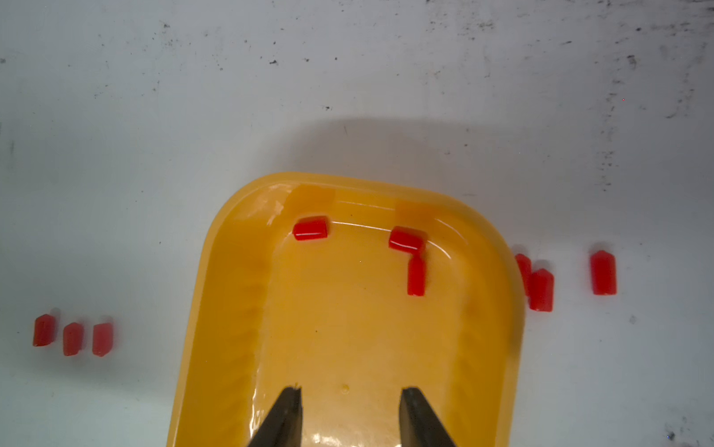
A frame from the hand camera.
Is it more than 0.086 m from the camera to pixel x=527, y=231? yes
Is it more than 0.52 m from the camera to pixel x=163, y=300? no
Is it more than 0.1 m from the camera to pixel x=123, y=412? yes
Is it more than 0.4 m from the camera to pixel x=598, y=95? no
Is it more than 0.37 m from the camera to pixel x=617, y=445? no
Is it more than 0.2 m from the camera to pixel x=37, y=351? yes
